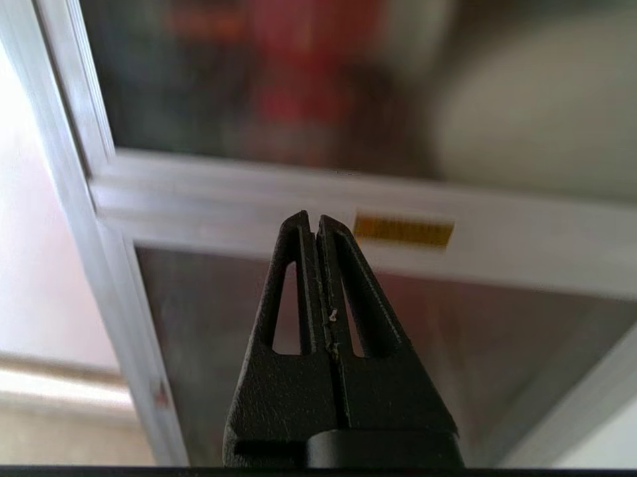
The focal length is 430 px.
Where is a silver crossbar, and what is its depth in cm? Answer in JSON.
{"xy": [250, 199], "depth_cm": 40.7}
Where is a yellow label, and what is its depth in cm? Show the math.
Location: (403, 230)
Opposite edges: (354, 226), (451, 236)
Span in pixels = sqrt((451 - 354)**2 + (236 - 226)**2) = 98 px
Actual span ~ 9.1 cm
Distance from the camera = focal length * actual span / span in pixels = 430 * 9.1 / 98 = 39.9 cm
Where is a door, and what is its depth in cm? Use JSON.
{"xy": [263, 79], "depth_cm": 33.7}
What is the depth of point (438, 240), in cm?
40.6
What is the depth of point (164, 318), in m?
0.548
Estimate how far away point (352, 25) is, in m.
0.302
